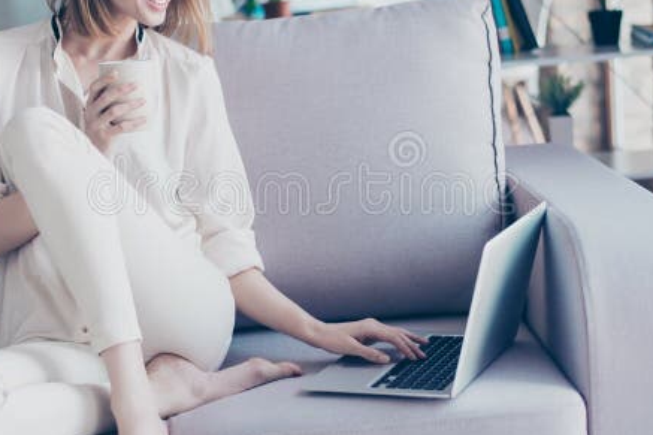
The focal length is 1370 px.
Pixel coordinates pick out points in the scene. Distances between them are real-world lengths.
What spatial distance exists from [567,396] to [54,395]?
67cm

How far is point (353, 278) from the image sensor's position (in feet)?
7.42

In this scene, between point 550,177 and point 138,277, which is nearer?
point 138,277

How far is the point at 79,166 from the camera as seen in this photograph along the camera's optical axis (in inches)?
73.8

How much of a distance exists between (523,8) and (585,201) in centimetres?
177

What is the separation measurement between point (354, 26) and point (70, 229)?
0.73 m

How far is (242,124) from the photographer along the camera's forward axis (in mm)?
2290

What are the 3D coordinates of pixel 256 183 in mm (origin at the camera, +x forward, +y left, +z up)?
(2272, 116, 57)

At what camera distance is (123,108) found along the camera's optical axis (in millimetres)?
1848

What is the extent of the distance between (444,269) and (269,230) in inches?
11.6

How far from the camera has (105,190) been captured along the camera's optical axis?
75.4 inches

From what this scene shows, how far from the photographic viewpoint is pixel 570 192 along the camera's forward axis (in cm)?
216

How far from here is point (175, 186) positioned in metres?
2.17

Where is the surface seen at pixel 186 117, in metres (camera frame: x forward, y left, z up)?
(2.16, 0.22, 0.16)

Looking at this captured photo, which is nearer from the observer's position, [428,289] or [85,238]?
[85,238]

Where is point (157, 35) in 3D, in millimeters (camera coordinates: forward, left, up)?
(2239, 276, 298)

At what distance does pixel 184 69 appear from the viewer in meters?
2.19

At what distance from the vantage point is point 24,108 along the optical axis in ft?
6.83

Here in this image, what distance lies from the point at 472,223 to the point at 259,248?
356 mm

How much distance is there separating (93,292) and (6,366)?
16cm
